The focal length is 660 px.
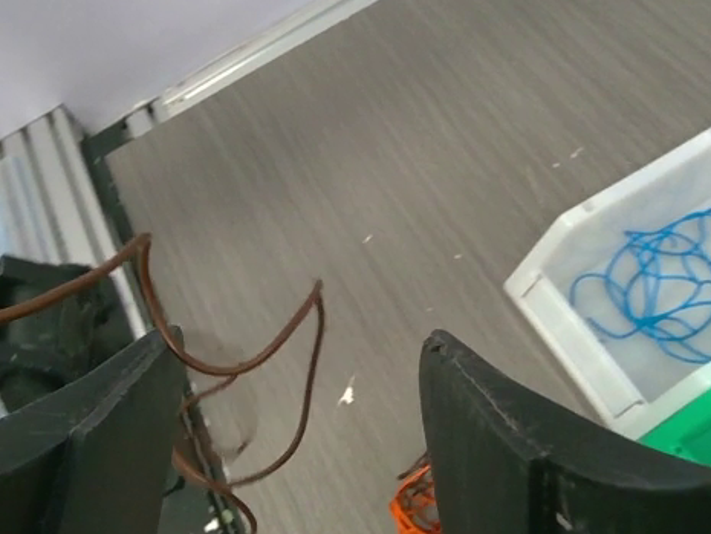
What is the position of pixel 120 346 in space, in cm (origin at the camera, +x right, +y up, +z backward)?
(-18.1, -6.1, -49.8)

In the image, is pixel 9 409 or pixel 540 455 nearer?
pixel 540 455

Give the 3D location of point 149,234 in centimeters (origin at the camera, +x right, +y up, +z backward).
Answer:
(-17.6, 2.8, -55.4)

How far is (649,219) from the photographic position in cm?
43.4

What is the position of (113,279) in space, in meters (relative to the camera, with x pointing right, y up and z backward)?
(-0.201, -0.010, -0.537)

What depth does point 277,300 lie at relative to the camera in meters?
0.500

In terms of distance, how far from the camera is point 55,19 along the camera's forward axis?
577 millimetres

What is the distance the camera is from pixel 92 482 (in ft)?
0.283

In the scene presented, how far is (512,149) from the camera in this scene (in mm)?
514

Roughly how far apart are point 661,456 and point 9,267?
0.378 metres

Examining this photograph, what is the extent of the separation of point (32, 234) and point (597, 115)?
1.599ft

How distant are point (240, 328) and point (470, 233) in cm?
18.4

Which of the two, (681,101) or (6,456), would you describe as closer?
(6,456)

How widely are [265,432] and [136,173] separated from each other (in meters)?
0.276

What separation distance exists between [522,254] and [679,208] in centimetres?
10.3

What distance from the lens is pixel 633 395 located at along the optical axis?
37.5cm

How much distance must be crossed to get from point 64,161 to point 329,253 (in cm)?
29.3

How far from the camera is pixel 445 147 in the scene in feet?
1.734

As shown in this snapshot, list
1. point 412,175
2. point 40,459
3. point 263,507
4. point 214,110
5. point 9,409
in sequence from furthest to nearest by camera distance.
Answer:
point 214,110 → point 412,175 → point 263,507 → point 9,409 → point 40,459

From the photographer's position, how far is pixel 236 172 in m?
0.564

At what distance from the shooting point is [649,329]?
427 millimetres

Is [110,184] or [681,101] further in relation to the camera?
[110,184]

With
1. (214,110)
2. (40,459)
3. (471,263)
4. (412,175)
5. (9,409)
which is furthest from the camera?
(214,110)
